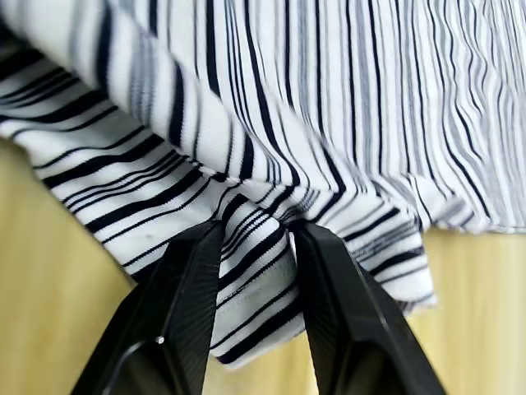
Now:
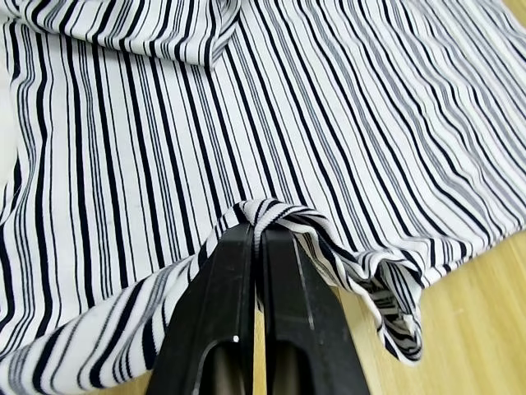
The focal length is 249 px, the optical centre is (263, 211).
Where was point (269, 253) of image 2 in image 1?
on the gripper
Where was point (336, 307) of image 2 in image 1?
on the gripper
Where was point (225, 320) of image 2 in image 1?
on the gripper
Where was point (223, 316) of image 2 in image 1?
on the gripper
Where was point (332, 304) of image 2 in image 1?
on the gripper
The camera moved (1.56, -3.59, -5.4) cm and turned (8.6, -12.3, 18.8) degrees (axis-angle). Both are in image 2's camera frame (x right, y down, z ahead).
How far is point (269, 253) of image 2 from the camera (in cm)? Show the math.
Same point in image 1: it moves with the camera, so can't triangulate
Estimated depth ~ 7.3 cm
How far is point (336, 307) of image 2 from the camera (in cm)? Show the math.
Same point in image 1: it moves with the camera, so can't triangulate
Estimated depth ~ 6.0 cm
